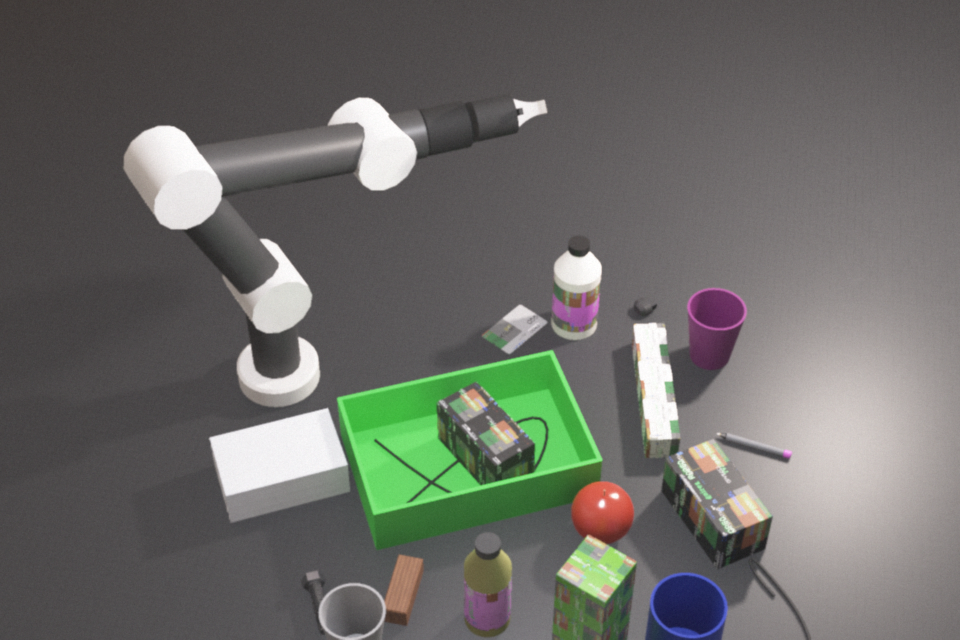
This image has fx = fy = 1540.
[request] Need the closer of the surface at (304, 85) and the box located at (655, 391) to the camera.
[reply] the box located at (655, 391)
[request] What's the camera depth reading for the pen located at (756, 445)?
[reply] 6.8 ft
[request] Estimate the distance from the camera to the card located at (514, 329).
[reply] 7.3 ft
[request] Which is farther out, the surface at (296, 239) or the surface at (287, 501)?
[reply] the surface at (296, 239)
